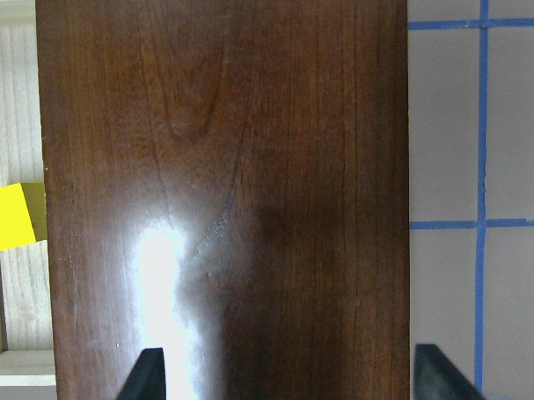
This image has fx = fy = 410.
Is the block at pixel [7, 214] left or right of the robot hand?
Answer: Left.
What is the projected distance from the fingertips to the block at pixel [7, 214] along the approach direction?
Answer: Roughly 17.5 cm.
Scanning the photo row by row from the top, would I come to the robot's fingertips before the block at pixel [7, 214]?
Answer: No.
